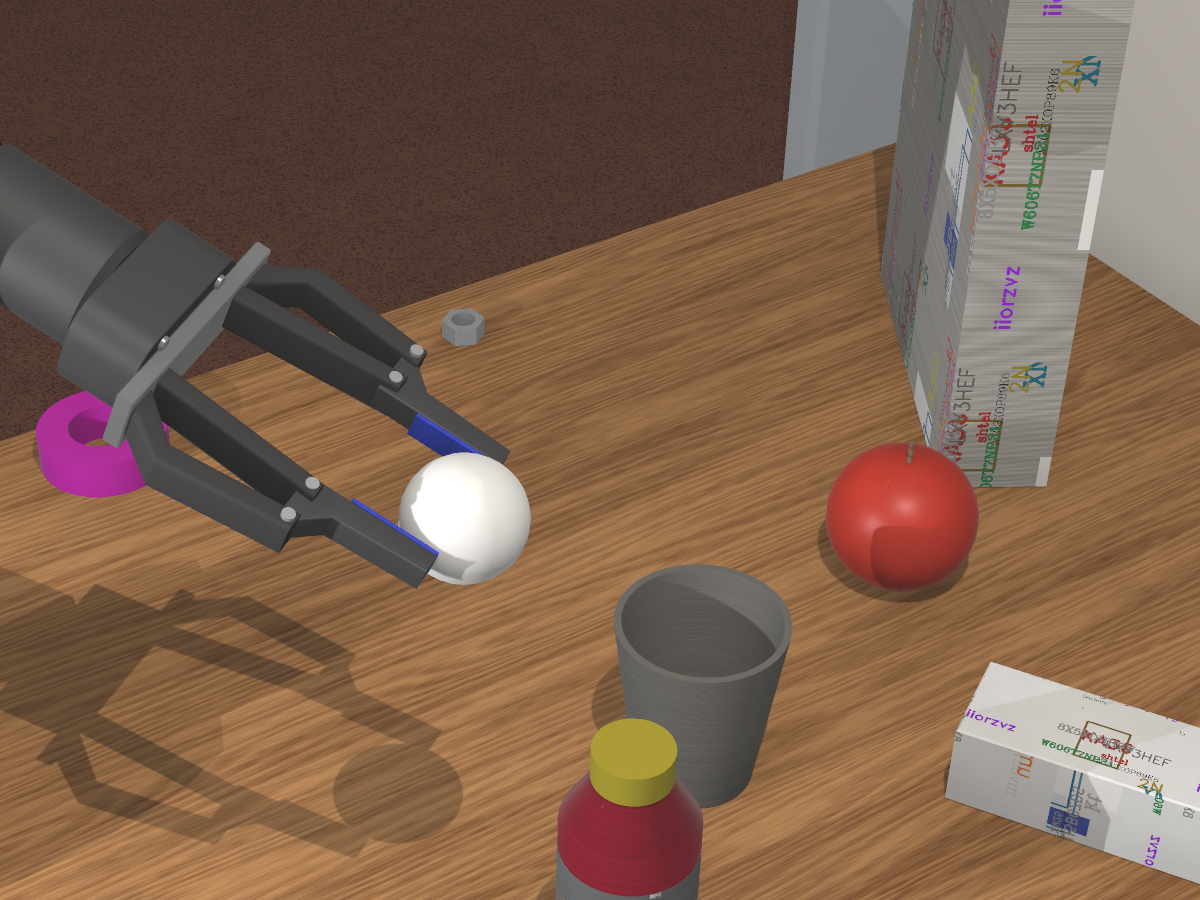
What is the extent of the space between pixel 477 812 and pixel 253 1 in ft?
8.243

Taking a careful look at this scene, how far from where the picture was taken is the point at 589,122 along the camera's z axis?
3.011 m

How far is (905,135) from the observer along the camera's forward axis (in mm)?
1174

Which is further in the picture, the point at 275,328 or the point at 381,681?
the point at 381,681

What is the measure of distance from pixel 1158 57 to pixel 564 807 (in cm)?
57.9

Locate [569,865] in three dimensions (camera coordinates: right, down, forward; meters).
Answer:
(-0.011, 0.146, 0.807)

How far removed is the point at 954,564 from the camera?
101.5 centimetres

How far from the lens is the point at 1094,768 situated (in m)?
0.897

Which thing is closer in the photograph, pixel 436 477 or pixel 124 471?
pixel 436 477

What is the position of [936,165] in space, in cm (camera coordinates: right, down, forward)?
(16.1, -13.6, 109.7)

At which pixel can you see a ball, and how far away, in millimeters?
(467,516), 721 millimeters

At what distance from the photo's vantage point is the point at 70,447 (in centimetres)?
107.7

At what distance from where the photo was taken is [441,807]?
92.4 cm

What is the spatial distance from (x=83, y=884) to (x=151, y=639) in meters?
0.142

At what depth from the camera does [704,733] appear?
35.16 inches

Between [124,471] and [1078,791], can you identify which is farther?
[124,471]

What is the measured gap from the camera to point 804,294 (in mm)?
1233

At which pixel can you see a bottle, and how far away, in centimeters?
(629, 821), 79.0 centimeters

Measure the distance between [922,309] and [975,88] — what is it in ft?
0.501
